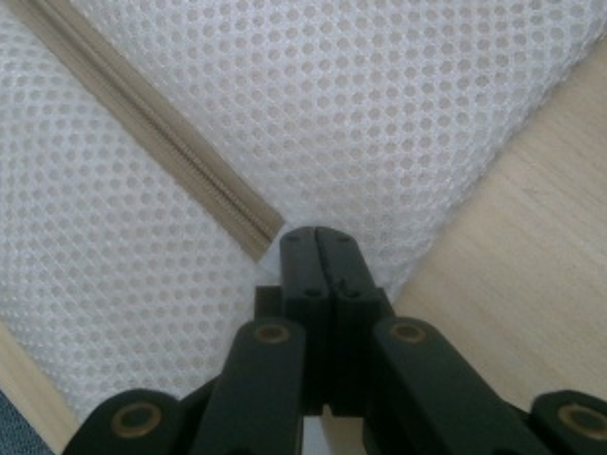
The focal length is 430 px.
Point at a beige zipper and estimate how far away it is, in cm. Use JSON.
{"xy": [154, 123], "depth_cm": 12.0}
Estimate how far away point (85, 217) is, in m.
0.118
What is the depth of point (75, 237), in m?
0.118
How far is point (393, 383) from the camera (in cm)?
6.0
